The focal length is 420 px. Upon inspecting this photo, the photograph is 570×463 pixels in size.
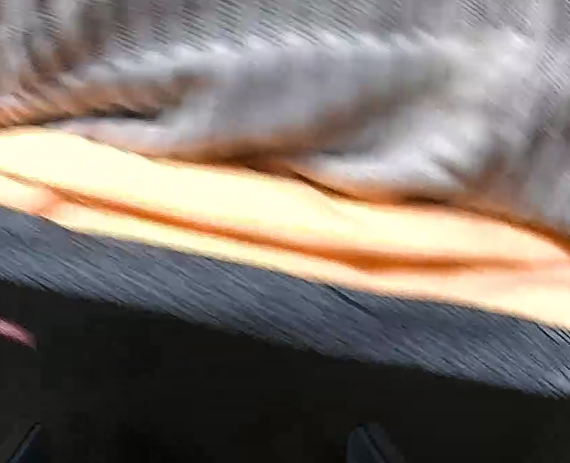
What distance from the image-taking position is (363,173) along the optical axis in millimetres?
173

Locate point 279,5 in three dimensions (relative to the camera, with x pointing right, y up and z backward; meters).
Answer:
(0.002, 0.075, -0.126)

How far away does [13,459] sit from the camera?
74 millimetres

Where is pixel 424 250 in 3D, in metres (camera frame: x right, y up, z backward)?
(0.061, -0.006, -0.176)

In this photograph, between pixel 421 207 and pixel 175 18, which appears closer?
pixel 175 18

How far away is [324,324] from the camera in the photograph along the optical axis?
0.170m

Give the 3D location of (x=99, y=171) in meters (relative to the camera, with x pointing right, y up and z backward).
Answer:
(-0.077, 0.028, -0.166)

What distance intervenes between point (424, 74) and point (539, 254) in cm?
11.0

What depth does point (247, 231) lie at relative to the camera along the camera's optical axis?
0.171 m

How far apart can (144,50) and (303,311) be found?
119 millimetres

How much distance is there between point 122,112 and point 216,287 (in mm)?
85

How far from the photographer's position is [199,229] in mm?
171

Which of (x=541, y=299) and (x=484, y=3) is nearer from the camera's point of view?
(x=484, y=3)

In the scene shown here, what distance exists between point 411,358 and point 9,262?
0.183 m

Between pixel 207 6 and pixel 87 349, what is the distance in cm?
13.8

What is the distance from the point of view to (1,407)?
0.128 metres

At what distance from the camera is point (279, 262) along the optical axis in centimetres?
17.0

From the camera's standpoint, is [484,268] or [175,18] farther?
[484,268]

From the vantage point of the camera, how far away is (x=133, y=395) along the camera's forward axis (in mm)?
144

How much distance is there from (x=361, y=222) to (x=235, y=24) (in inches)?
3.66

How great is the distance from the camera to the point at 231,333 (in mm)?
163
